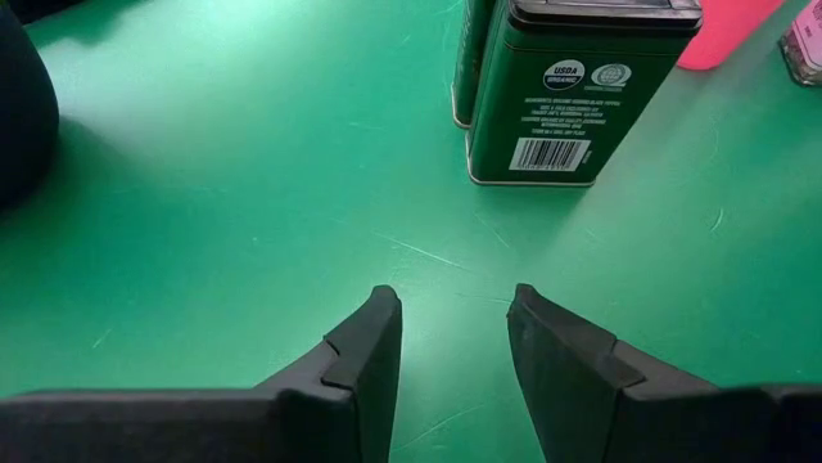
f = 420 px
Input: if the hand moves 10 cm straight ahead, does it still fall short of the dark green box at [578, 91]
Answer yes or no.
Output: no
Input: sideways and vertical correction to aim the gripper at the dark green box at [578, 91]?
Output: right by 4.6 cm, up by 5.3 cm
